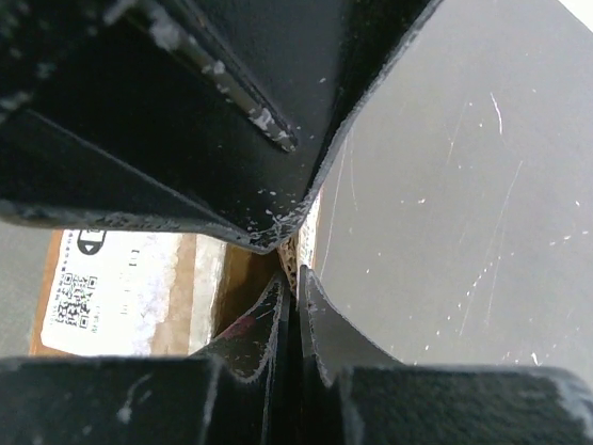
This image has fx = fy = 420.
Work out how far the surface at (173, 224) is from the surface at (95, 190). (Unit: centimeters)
2 cm
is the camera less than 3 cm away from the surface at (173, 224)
no
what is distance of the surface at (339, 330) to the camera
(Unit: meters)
0.09 m
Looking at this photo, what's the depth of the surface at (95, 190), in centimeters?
5 cm
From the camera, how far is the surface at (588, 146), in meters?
0.43 m
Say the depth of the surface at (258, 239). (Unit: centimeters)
10 cm
